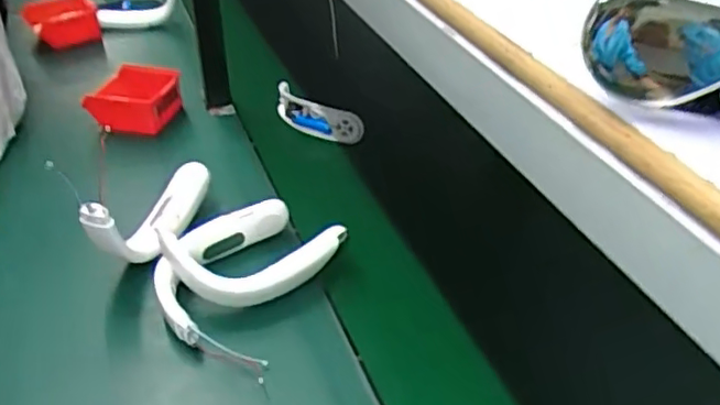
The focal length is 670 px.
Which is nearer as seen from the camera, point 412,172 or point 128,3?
point 412,172

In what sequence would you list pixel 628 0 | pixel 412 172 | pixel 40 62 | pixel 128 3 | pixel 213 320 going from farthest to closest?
pixel 128 3 → pixel 40 62 → pixel 412 172 → pixel 213 320 → pixel 628 0

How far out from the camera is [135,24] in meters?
1.350

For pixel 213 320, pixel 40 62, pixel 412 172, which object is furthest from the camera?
pixel 40 62

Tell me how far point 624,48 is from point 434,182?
0.802 metres

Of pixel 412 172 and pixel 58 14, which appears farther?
pixel 58 14

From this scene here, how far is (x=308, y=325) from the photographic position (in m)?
0.770

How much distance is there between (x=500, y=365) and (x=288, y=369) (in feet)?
1.030

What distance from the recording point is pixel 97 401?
0.716 meters

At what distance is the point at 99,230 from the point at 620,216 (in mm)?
735

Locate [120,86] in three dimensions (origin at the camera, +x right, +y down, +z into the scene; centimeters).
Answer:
(-37.9, -18.4, 105.9)

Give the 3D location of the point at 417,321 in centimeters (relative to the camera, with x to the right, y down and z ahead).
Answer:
(6.9, 14.2, 79.4)

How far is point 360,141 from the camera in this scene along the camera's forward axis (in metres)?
1.122

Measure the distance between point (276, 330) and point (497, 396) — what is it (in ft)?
0.836

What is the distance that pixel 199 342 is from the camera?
743 millimetres

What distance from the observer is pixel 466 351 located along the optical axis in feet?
2.482

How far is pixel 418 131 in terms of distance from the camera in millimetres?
1044

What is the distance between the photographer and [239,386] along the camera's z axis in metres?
0.709

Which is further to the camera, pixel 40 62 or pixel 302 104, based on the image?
pixel 40 62

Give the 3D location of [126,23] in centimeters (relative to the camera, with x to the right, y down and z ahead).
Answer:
(-47.6, -36.4, 136.3)

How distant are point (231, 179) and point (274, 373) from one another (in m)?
0.508

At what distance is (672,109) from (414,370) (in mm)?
553

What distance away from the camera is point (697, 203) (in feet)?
0.787
